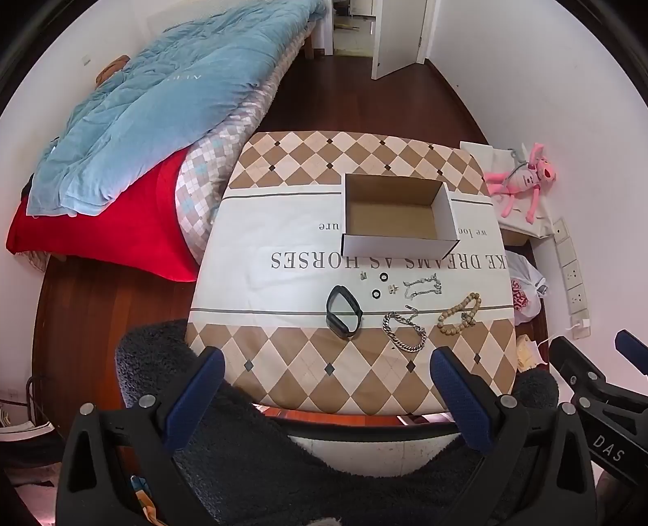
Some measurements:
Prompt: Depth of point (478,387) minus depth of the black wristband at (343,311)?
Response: Something like -310 mm.

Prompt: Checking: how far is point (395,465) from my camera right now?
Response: I'd say 283 mm.

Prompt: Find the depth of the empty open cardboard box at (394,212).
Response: The depth is 446 mm.

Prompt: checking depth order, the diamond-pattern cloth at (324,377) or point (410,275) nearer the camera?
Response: The diamond-pattern cloth at (324,377) is nearer the lens.

